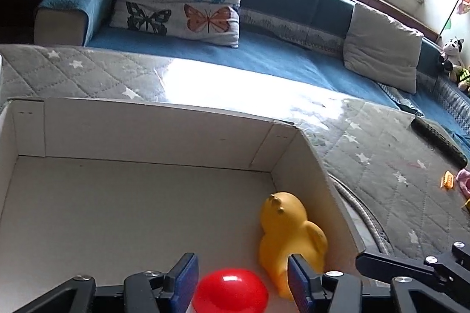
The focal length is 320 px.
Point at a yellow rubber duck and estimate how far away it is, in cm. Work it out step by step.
Location: (291, 230)
Opposite edges: (259, 264), (314, 223)
Apparent span = sqrt((314 - 259)**2 + (264 - 223)**2) = 69 px
Real span ~ 5.7 cm
Depth = focal length * real span / apparent span = 320 * 5.7 / 69 = 26.4 cm
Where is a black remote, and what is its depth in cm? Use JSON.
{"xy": [439, 140], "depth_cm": 60.2}
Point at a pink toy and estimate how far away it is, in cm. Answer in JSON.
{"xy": [468, 183], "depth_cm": 51.7}
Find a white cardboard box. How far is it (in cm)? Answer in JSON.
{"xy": [28, 136], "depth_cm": 23.4}
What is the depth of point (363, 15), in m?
1.67
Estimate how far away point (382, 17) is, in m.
1.67
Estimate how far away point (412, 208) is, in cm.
41.1
